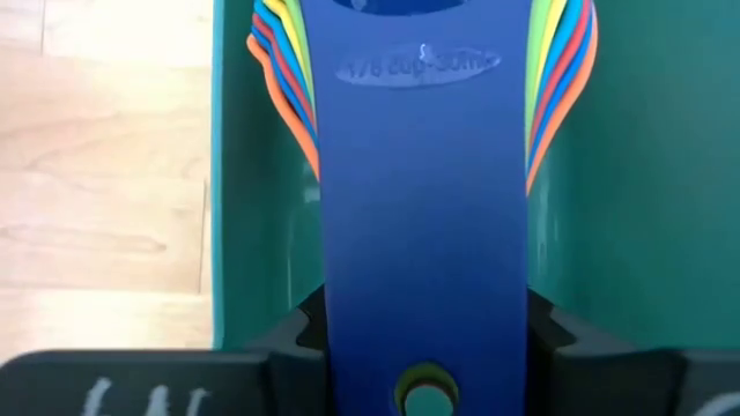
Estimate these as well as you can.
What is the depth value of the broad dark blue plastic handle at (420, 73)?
I'd say 5.8 centimeters.
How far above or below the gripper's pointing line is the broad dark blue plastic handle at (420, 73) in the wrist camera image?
A correction of 5.5 centimeters up.
